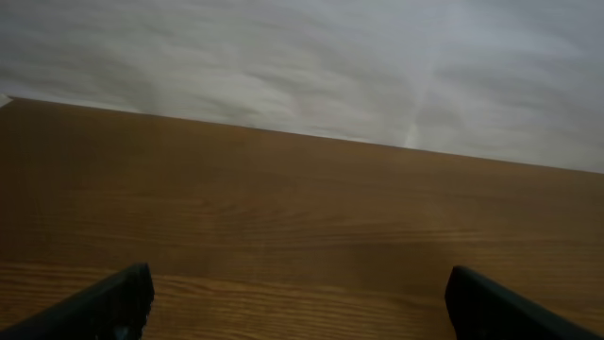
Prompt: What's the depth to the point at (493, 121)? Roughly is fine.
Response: Roughly 64 centimeters

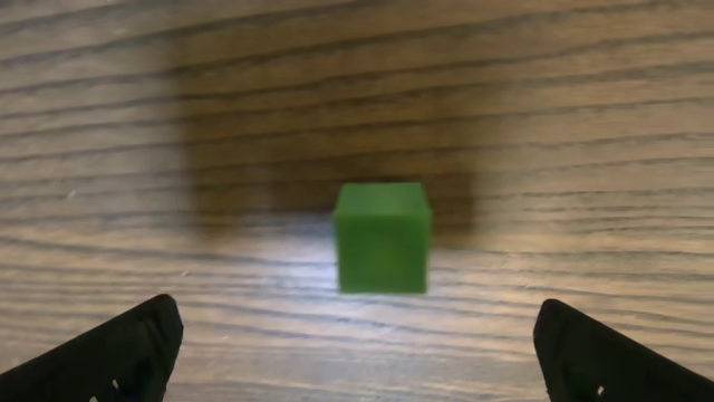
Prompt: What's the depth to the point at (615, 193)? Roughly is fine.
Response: Roughly 12 centimeters

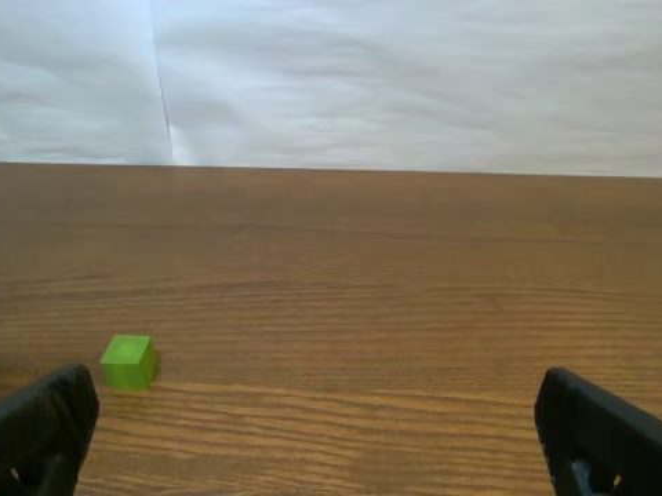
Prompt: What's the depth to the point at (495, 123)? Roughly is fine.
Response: Roughly 61 centimeters

